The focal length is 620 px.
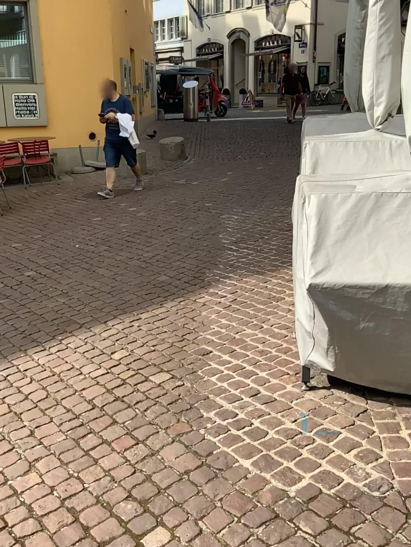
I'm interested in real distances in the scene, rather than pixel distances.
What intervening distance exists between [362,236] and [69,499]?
159cm

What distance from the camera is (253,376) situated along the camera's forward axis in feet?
10.1

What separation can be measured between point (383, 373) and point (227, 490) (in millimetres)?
947

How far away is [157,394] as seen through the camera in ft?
9.89

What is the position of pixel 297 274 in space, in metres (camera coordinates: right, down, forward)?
(0.39, 0.00, 2.61)

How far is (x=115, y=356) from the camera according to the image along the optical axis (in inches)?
137

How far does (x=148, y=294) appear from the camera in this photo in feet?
14.7

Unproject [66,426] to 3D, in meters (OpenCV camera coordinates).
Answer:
(-0.63, 0.70, 2.82)

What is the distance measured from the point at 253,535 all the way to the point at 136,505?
46 centimetres

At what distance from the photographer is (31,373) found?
341 cm

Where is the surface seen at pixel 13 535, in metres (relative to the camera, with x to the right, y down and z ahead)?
(-0.67, 0.92, 2.15)

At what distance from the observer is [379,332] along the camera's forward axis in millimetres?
2618

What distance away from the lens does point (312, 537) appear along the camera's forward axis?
6.49 feet

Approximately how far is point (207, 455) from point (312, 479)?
0.45 metres

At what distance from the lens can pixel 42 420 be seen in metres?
2.89

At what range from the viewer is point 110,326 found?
155 inches
